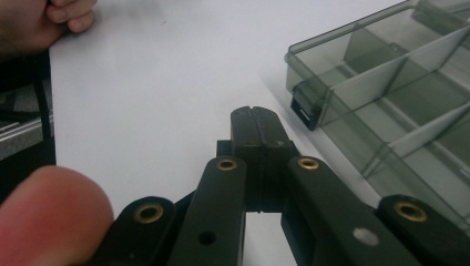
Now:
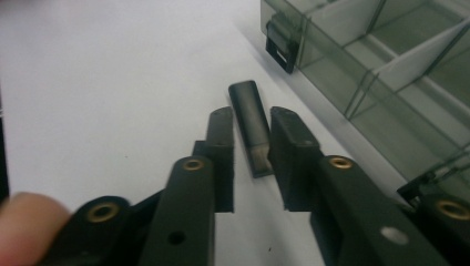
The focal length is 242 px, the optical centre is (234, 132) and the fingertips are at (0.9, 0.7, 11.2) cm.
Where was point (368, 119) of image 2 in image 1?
[382, 178]
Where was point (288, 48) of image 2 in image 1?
[312, 111]
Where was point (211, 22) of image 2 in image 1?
[240, 77]
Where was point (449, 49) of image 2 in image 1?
[458, 121]
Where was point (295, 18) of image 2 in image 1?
[319, 88]
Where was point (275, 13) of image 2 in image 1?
[301, 81]
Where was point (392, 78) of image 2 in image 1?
[407, 146]
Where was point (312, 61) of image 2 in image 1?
[331, 120]
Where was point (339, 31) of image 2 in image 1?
[357, 97]
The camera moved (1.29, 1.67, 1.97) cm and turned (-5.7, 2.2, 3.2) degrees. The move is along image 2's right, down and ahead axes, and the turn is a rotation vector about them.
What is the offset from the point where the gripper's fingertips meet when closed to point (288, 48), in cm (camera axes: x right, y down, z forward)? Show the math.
Match in image 1: (312, 111)
Lens distortion: small
Without the rotation = (312, 111) rotated by (5.7, -2.2, -3.2) degrees = (301, 83)
Shift in y = 83 - 48 = 35 px
Pixels from centre = 83 - 132 = -49 px
Depth = (focal length × move down - pixels from centre × move ahead) / shift = (242 × 1.67 - (-49) × 1.97) / 35 = (404.14 - (-96.53)) / 35 = 500.67 / 35 = 14.3 cm
Right of the camera = (x - centre x) × depth / focal length = (288 - 234) × 14.3 / 242 = 3.2 cm
Down from the camera = (y - centre y) × depth / focal length = (48 - 132) × 14.3 / 242 = -5.0 cm
Offset = (right, down, depth) - fingertips = (3.2, -5.0, 14.3) - (0.9, 0.7, 11.2) = (2.3, -5.7, 3.1) cm
Between the fingers? no
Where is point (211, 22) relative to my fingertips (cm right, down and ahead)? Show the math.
Match in image 1: (240, 77)
Lens distortion: small
Without the rotation = (240, 77) rotated by (5.7, -2.2, -3.2) degrees = (227, 51)
Shift in y = 51 - 22 = 29 px
Pixels from centre = 51 - 132 = -81 px
Depth = (focal length × move down - pixels from centre × move ahead) / shift = (242 × 1.67 - (-81) × 1.97) / 29 = (404.14 - (-159.57)) / 29 = 563.71 / 29 = 19.4 cm
Right of the camera = (x - centre x) × depth / focal length = (211 - 234) × 19.4 / 242 = -1.8 cm
Down from the camera = (y - centre y) × depth / focal length = (22 - 132) × 19.4 / 242 = -8.8 cm
Offset = (right, down, depth) - fingertips = (-1.8, -8.8, 19.4) - (0.9, 0.7, 11.2) = (-2.7, -9.5, 8.2) cm
Between the fingers? no
